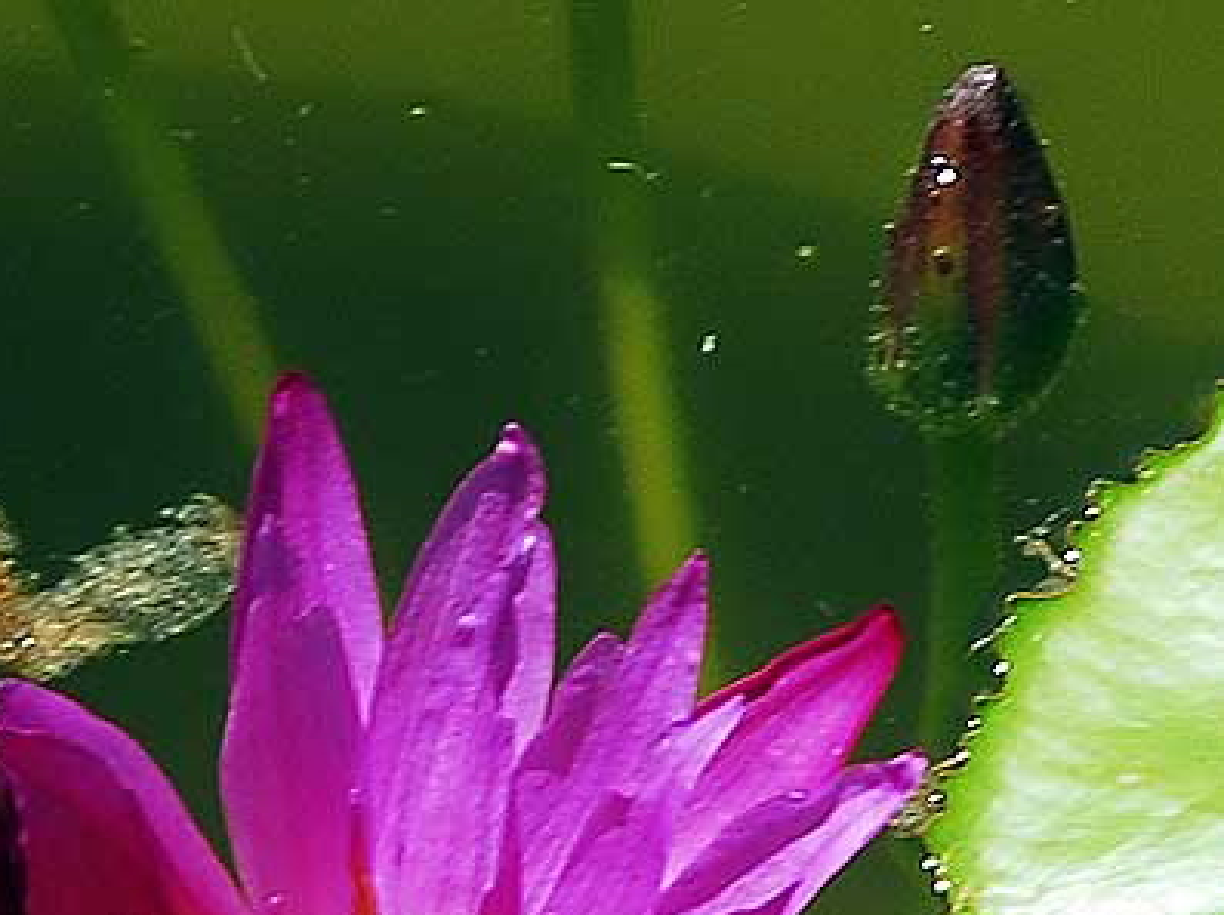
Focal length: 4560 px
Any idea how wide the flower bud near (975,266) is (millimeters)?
About 30 millimeters.
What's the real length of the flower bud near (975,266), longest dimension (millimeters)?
About 58 millimeters.
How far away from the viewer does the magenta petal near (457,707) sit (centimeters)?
About 51.1 centimeters.
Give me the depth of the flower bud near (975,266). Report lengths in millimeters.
About 730 millimeters.
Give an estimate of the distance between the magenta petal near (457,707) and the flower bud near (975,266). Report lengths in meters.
About 0.249 meters.
